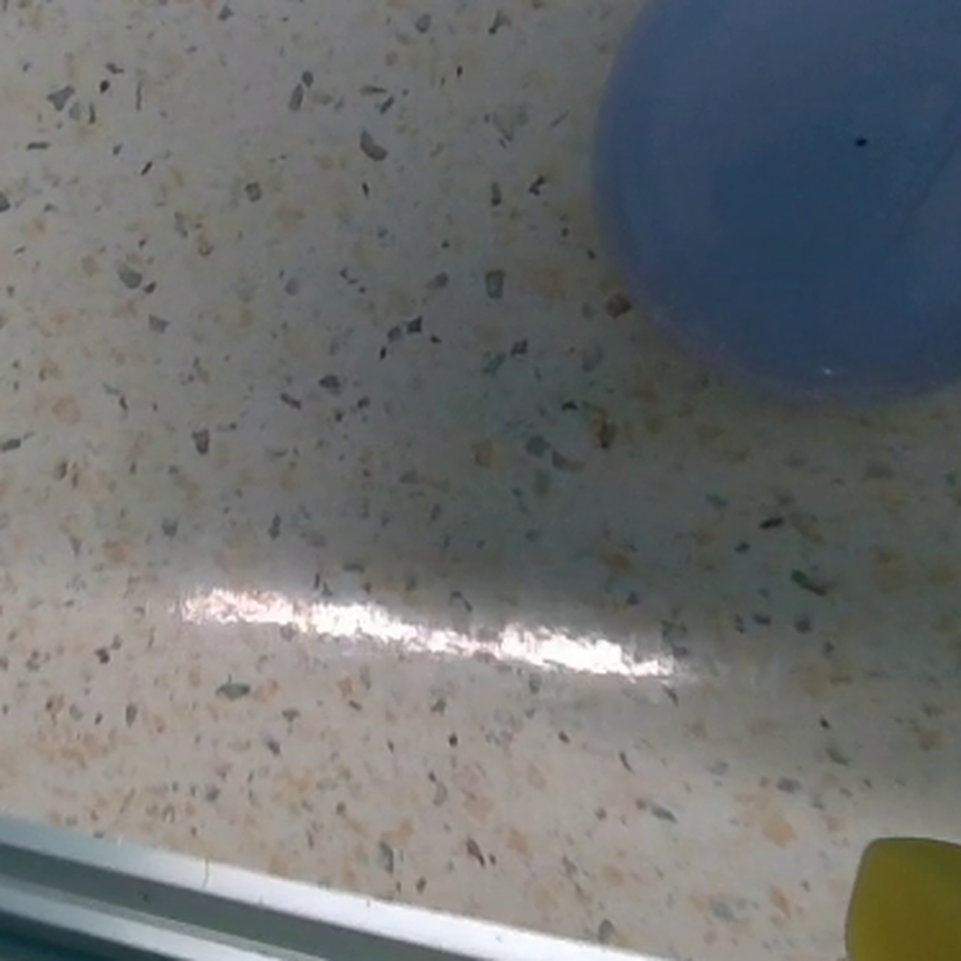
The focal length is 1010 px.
Prompt: Does the direction the gripper faces take it within 0.02 metres of the metal rail at pixel <309, 921>?
A. No B. Yes
Response: A

Prompt: how far is the round purple case at pixel <887, 140> away from the gripper tips
A. 0.18 metres B. 0.40 metres C. 0.08 metres
Response: C

Prompt: how much further does the gripper need to advance to be level with the metal rail at pixel <309, 921>
A. 0.02 metres B. 0.04 metres C. 0.14 metres D. 0.08 metres
Response: B

